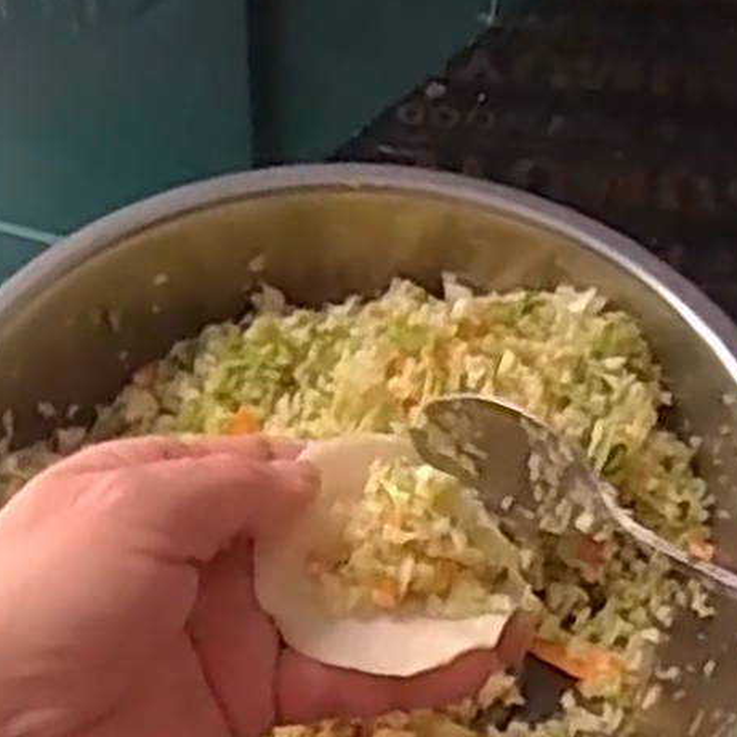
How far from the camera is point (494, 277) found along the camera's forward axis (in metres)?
0.449

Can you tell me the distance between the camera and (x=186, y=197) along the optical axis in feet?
1.354

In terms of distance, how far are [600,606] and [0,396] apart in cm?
20.4

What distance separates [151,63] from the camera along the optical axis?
0.870m

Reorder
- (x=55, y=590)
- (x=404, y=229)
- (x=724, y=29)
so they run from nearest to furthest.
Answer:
1. (x=55, y=590)
2. (x=404, y=229)
3. (x=724, y=29)

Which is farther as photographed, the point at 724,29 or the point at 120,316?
the point at 724,29

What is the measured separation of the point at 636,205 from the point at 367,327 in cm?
18.0

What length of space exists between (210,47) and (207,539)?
628 millimetres

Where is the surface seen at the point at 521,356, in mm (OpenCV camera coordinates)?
(48, -4, 397)

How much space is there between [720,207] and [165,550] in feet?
1.184

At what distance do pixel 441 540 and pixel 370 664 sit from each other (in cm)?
3.4

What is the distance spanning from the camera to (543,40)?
62.3 centimetres

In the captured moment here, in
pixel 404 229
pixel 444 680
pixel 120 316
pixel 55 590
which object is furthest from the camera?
pixel 404 229

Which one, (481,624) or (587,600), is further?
(587,600)

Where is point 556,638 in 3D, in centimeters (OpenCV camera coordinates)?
(6.0, 8.6, 39.6)

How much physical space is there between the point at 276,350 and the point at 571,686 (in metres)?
0.145

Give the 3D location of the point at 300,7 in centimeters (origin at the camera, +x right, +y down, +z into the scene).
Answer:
(-4.2, -22.2, 77.7)

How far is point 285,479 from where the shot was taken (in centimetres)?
29.1

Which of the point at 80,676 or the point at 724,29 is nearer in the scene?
the point at 80,676

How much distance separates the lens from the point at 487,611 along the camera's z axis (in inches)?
11.64

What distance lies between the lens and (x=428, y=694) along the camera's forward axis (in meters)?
0.284

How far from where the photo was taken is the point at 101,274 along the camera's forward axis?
1.318 ft

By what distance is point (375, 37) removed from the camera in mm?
777
